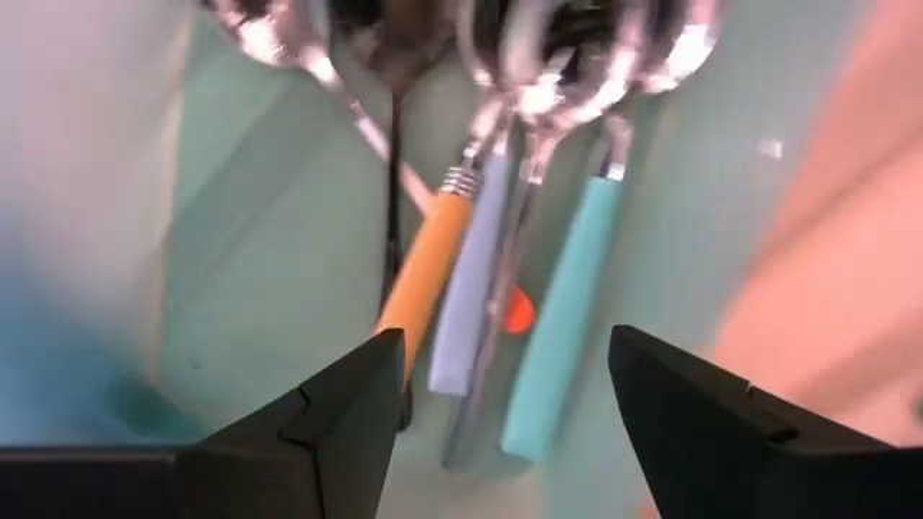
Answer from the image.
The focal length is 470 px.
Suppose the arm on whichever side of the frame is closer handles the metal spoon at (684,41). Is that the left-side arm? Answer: no
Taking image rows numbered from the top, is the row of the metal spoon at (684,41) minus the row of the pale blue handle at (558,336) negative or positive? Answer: negative
